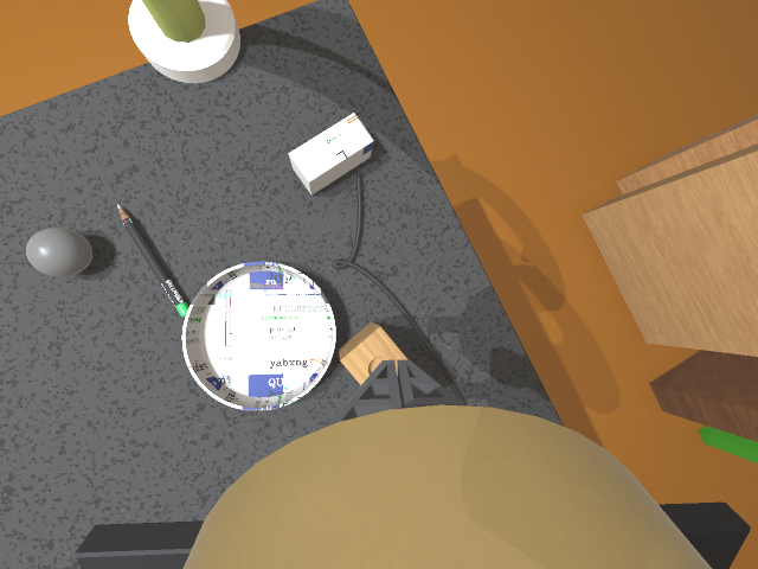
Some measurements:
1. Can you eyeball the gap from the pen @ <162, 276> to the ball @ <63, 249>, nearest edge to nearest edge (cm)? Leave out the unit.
2.9
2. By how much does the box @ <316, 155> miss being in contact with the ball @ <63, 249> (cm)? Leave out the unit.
18.2
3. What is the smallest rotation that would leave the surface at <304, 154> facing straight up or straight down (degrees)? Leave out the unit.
0
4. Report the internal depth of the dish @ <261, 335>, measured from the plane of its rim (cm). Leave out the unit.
1.9
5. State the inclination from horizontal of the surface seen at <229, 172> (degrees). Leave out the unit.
0
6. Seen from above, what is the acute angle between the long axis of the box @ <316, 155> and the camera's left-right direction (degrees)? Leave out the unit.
36
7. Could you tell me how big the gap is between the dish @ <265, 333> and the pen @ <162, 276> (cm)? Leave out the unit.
0.8
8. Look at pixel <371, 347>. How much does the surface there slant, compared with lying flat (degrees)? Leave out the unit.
0
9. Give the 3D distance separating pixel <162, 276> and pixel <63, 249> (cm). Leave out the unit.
6.9
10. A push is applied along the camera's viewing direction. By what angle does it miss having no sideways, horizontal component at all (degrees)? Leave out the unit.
8
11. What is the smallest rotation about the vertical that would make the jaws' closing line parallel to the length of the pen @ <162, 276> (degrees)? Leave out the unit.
59
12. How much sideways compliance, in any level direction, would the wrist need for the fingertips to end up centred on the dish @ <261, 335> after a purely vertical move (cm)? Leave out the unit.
8.4
